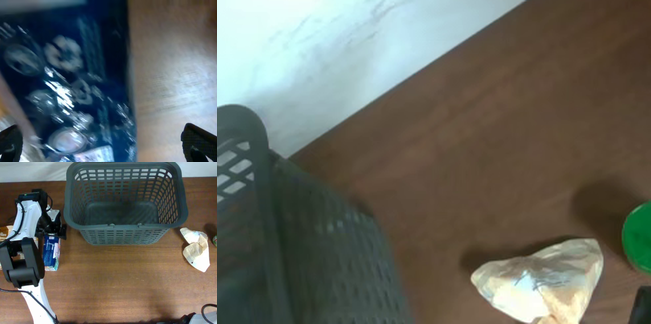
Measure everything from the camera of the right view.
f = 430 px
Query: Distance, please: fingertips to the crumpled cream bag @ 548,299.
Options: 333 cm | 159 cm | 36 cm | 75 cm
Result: 36 cm
